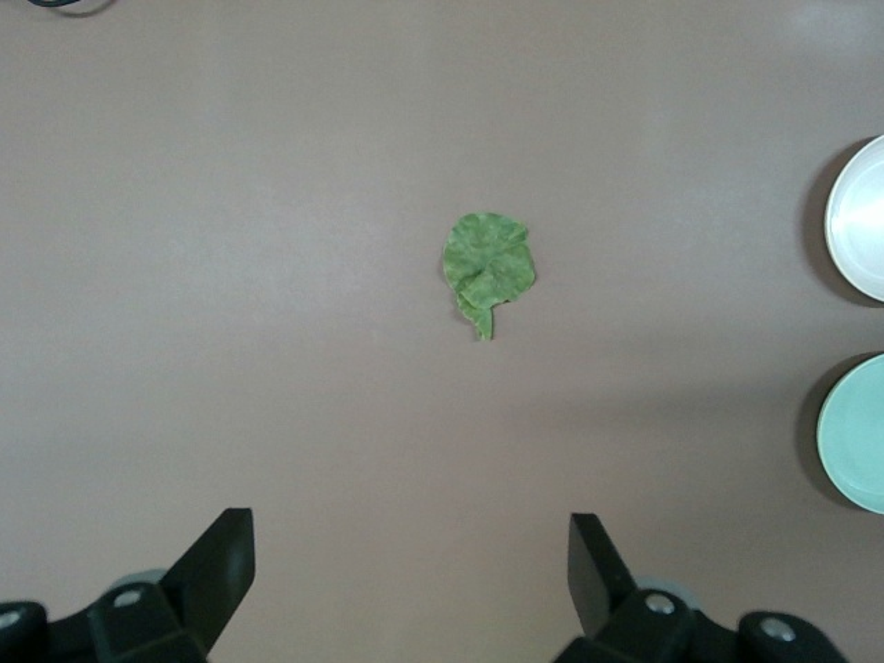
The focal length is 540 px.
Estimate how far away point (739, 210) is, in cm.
62.2
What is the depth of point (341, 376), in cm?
65.6
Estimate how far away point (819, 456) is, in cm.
63.4
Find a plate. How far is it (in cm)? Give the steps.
Pixel: (851, 415)
Edge pixels: (850, 370), (850, 500)
Apparent span = 500 - 370 = 130 px
Real span: about 15.6 cm
Distance = focal length * real span / apparent span = 540 * 15.6 / 130 = 64.8 cm
